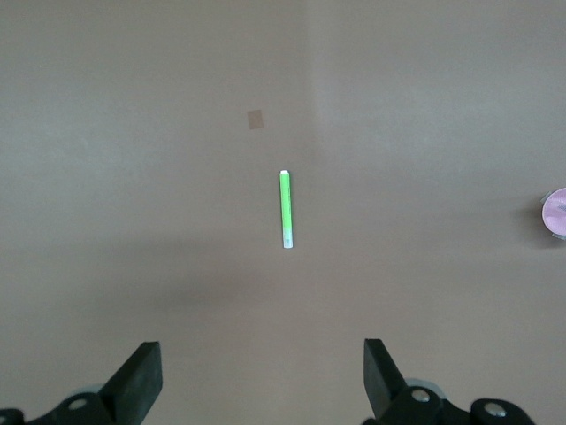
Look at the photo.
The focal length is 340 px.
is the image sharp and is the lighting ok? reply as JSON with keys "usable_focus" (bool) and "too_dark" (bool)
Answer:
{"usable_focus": true, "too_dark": false}
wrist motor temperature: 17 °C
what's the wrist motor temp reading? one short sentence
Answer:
The wrist motor temperature reads 17 °C.
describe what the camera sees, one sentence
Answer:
A slim green pen-like object lies on a plain grey-beige surface, with a pinkish-purple round item cut off at the right edge and two black gripper fingers at the bottom.
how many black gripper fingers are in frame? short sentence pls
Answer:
Two black gripper fingers are in frame.
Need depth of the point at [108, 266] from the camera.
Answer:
61.1 cm
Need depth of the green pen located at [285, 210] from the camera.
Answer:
58.7 cm
